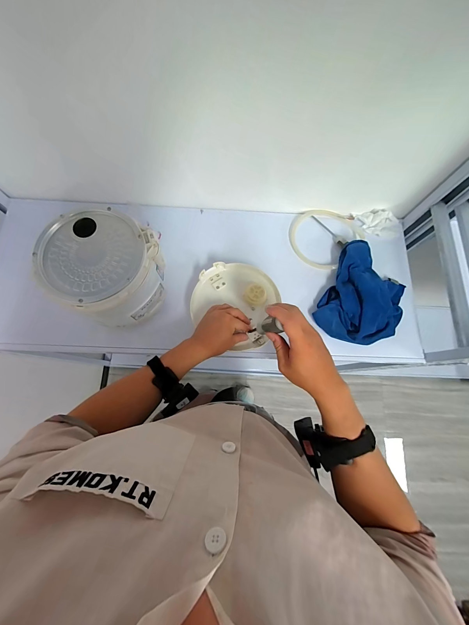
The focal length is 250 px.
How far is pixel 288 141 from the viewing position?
0.659 meters

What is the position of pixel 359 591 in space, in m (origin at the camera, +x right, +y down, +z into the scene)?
(0.094, 0.210, 0.190)

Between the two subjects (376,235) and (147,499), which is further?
(376,235)

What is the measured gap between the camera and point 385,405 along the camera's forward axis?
1.563 meters

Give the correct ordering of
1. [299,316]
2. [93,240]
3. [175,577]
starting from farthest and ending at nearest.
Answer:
[93,240] > [299,316] > [175,577]

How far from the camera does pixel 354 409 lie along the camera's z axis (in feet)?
1.210

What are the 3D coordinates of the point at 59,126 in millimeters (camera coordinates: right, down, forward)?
(-442, -469, 641)

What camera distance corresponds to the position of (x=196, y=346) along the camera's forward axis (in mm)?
478

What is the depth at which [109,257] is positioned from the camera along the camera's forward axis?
44.7 centimetres

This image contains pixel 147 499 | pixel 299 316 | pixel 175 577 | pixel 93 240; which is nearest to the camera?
pixel 175 577

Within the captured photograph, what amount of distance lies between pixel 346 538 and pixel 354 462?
0.155m

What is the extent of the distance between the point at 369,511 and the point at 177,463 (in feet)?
0.924

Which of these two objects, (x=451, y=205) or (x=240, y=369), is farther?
(x=240, y=369)

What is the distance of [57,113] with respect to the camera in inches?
24.85

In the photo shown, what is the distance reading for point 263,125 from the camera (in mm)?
641

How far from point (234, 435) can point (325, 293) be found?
450 millimetres

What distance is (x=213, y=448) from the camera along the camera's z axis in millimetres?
282

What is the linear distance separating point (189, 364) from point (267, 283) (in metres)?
0.264

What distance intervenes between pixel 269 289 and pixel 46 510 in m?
0.508

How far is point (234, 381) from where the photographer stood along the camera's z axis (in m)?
1.540

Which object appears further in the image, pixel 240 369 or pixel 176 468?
pixel 240 369

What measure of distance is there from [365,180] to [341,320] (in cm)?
38.1

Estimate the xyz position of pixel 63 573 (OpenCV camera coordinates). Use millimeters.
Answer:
(-103, 158, 153)
